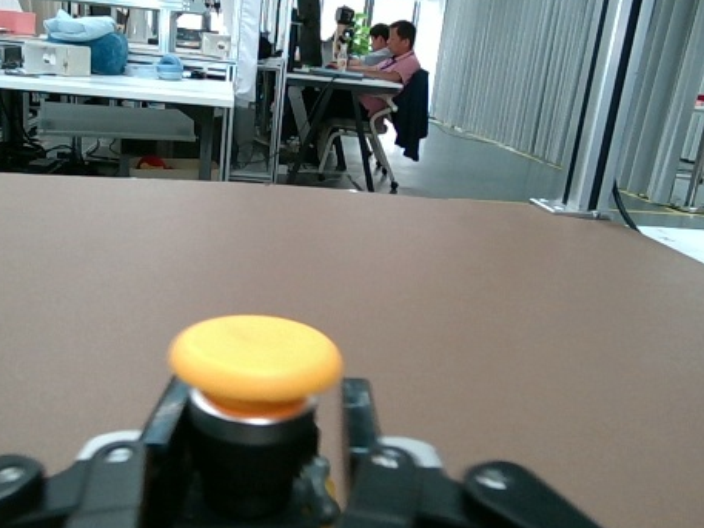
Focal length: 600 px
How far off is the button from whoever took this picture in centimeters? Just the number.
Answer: 12.3
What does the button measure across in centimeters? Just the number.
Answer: 3.8
